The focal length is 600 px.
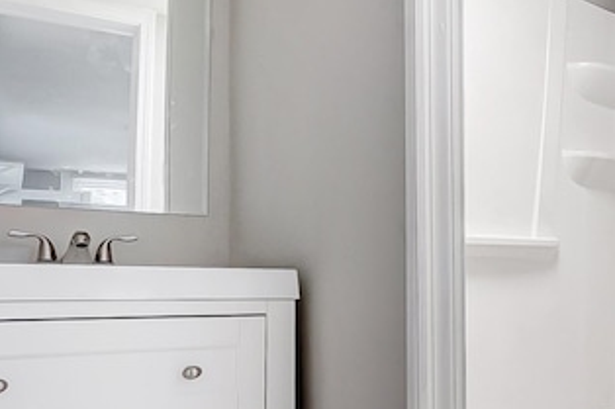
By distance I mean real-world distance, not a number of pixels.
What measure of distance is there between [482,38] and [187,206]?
3.81ft

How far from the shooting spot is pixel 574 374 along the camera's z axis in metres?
2.21

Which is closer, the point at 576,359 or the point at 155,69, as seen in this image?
the point at 155,69

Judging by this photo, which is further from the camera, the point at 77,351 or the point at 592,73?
the point at 592,73

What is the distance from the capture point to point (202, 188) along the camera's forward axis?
183cm

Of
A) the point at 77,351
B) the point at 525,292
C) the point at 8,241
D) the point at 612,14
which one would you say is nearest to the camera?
the point at 77,351

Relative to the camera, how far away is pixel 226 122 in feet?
6.13

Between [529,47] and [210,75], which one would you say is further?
[529,47]

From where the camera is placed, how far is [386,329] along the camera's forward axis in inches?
41.8

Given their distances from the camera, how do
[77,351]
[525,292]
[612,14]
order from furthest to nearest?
1. [612,14]
2. [525,292]
3. [77,351]

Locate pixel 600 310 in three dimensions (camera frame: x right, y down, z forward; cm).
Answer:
(122, 43, 231)

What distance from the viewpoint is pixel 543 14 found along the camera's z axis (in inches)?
89.5

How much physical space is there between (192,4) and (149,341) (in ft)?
3.42

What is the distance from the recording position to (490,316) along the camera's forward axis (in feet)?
6.72

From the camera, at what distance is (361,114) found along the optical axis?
3.91 ft

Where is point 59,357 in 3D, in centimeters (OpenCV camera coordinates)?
(-44, 28, 118)

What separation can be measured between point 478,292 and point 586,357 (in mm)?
652

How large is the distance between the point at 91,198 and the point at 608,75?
191cm

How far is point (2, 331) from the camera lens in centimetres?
117

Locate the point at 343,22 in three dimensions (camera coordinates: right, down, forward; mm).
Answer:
(83, -358, 1276)

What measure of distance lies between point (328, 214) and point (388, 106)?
0.29 metres

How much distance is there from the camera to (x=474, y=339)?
2012 millimetres

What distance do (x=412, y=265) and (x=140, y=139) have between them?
105 cm
